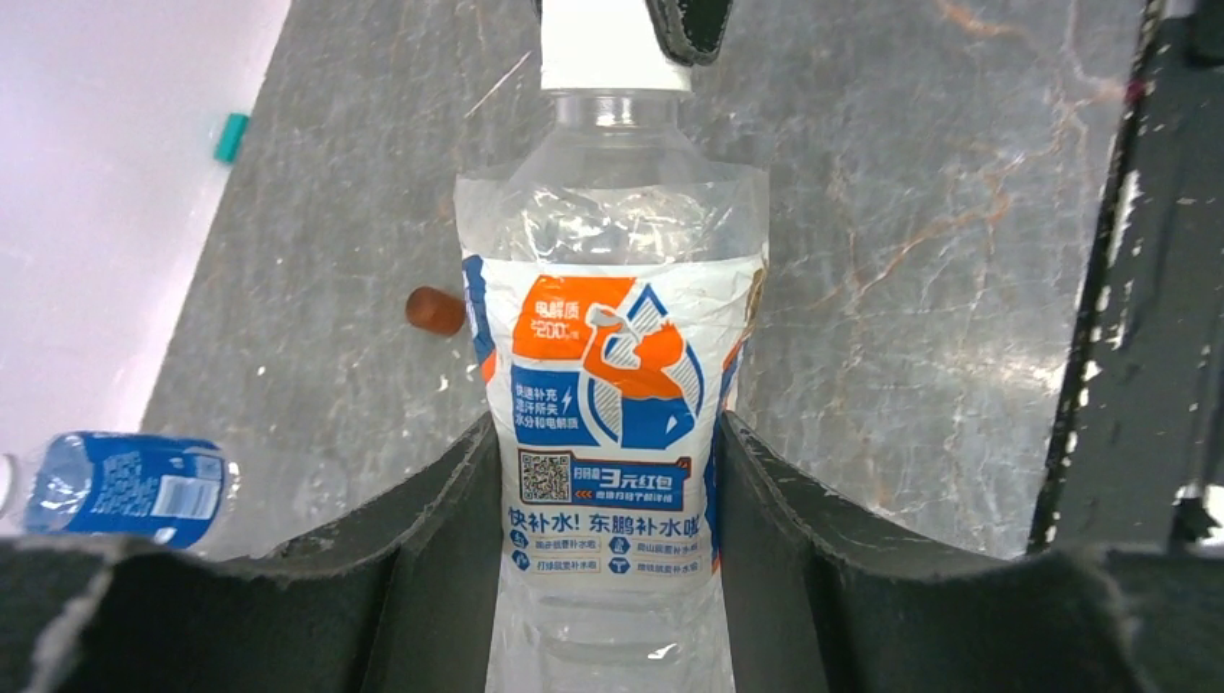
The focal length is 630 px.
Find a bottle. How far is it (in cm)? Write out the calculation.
Location: (614, 230)
Opposite edges: (475, 345), (742, 345)
Span in the image = 742 - 475 = 267 px
Real span ~ 5.1 cm
Depth = focal length * real span / span in the image = 630 * 5.1 / 267 = 12.0 cm
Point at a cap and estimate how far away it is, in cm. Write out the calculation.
Location: (601, 49)
Opposite edges: (541, 46), (658, 46)
Span in the image = 658 - 541 = 117 px
Real span ~ 2.3 cm
Depth = focal length * real span / span in the image = 630 * 2.3 / 117 = 12.4 cm
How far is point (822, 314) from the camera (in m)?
0.331
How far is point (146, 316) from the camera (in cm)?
59.9
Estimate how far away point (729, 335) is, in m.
0.118
